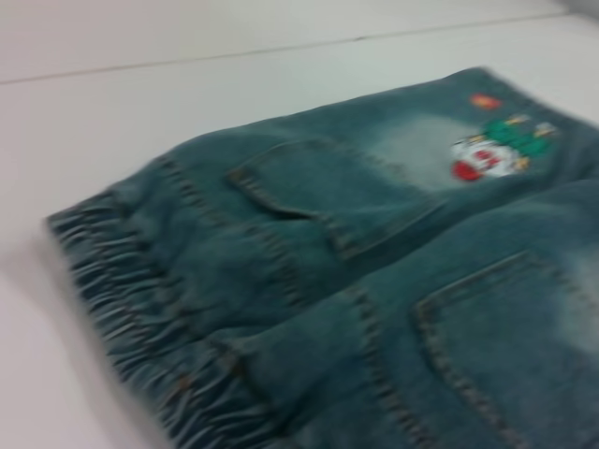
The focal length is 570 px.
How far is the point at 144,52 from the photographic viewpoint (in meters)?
0.521

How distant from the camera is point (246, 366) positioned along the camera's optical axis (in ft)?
0.902

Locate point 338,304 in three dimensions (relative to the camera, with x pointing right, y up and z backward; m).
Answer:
(0.024, -0.041, -0.302)

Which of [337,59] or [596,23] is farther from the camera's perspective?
[596,23]

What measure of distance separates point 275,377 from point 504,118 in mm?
403

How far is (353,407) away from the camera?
0.272 meters

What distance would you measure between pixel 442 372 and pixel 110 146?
0.269m

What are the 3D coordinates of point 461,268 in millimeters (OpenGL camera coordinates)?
(101, -25, -342)

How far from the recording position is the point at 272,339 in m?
0.284

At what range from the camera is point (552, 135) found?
550 mm

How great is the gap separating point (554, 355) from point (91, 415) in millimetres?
240

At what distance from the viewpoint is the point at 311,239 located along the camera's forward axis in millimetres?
346

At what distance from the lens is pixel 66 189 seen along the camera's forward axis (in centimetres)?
36.4

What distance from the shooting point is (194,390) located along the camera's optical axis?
0.266 meters

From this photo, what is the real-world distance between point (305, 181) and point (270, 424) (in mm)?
192

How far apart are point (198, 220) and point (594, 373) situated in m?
0.242

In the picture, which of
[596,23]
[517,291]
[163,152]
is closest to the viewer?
[517,291]

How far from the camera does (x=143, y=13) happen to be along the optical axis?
0.581 m

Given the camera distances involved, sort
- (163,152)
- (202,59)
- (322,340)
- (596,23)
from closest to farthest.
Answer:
(322,340) → (163,152) → (202,59) → (596,23)

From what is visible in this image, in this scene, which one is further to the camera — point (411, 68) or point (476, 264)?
point (411, 68)

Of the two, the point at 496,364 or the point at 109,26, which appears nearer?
the point at 496,364

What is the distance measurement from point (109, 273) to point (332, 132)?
0.236m

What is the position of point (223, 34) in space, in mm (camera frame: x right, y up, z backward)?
(-71, 198, -585)
